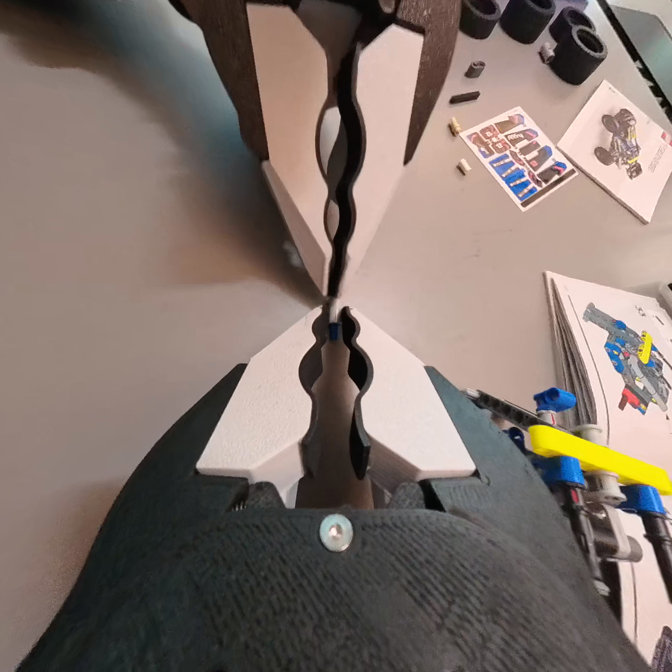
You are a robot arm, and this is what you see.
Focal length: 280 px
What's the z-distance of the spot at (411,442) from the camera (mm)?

About 69 mm from the camera.

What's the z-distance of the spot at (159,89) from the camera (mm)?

About 169 mm from the camera.

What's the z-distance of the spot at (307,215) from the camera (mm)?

About 117 mm from the camera.

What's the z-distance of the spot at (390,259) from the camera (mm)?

About 175 mm from the camera.

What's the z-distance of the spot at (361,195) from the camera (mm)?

About 120 mm from the camera.

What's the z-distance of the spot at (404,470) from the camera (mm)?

About 65 mm from the camera.

